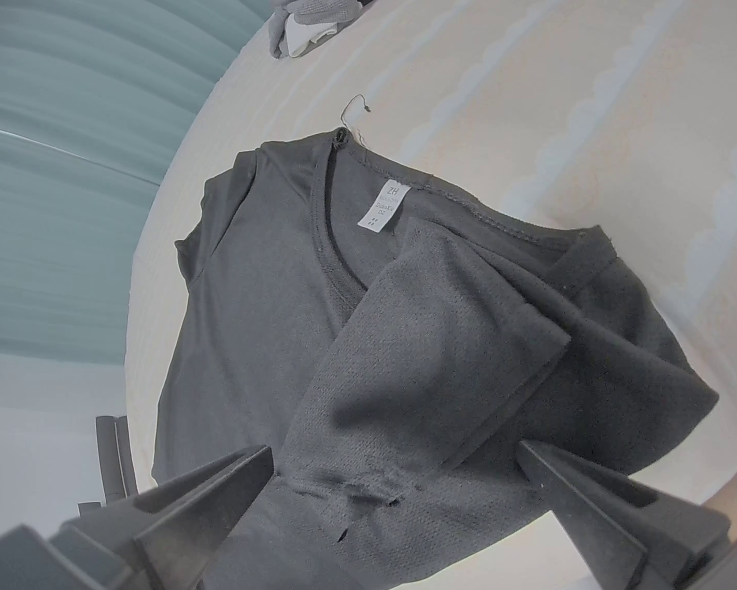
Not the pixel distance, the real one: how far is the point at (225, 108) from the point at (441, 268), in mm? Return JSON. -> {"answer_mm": 750}
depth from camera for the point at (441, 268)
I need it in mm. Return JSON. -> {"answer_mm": 104}
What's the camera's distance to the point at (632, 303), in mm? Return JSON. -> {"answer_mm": 65}
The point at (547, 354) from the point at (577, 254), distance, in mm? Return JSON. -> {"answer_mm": 37}
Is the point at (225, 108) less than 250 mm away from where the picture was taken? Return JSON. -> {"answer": false}
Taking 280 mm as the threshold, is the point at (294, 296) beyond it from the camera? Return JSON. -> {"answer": false}
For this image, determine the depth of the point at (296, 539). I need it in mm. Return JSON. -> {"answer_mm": 135}
